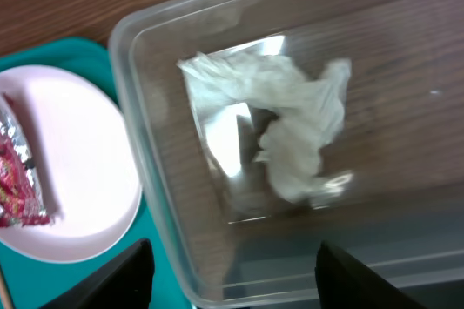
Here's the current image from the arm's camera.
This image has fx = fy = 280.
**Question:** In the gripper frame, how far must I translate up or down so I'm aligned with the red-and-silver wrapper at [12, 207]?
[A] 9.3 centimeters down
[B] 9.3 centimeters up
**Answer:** A

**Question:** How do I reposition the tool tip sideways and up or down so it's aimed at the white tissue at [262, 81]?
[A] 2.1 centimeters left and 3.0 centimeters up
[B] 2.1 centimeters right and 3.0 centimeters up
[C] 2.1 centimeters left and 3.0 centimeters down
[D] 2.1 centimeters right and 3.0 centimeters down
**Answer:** B

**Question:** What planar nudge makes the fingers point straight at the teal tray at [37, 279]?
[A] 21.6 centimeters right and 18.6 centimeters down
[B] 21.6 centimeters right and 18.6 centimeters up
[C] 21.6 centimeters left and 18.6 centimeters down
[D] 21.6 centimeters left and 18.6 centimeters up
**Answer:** C

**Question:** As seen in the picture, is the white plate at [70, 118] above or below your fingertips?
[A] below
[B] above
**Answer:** B

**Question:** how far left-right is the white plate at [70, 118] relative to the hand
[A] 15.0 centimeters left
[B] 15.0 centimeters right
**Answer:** A

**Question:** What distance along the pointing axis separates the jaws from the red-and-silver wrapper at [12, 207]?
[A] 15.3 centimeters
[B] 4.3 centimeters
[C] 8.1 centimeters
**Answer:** A

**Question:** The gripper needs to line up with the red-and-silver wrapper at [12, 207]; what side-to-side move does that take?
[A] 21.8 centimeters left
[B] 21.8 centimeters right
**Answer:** A

